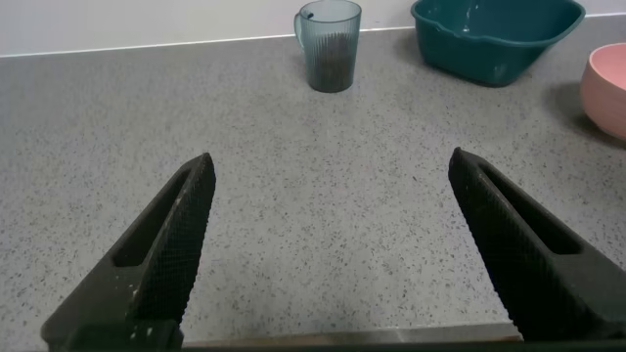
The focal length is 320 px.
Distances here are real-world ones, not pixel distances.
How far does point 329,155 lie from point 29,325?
1.059 feet

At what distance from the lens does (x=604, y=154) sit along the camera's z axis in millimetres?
358

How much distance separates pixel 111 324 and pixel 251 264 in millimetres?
236

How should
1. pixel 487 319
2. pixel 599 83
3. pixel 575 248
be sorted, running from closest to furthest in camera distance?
pixel 575 248, pixel 487 319, pixel 599 83

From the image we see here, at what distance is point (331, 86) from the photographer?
474 millimetres

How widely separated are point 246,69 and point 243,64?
0.080 ft

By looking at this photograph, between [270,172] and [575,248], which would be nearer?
[575,248]

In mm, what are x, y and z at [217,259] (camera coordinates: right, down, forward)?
(-83, 79, 295)

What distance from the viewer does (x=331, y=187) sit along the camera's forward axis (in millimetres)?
350

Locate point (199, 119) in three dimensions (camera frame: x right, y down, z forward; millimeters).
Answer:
(-155, -79, 455)

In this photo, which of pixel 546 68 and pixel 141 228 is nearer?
pixel 141 228

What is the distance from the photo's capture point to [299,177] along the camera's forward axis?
0.36 metres

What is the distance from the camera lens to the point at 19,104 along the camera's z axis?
512mm

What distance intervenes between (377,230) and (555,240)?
0.760ft

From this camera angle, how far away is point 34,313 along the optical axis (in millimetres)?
269

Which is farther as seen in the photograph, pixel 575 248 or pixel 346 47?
pixel 346 47

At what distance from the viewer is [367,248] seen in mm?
295

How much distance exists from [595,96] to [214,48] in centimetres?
59.5

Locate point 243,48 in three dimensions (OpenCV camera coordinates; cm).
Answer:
(-12.4, -24.6, 61.2)

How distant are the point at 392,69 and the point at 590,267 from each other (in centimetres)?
49.6

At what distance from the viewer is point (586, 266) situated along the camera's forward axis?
70 mm

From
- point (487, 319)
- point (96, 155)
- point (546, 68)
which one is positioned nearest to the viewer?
point (487, 319)

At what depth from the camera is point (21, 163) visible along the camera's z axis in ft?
1.33
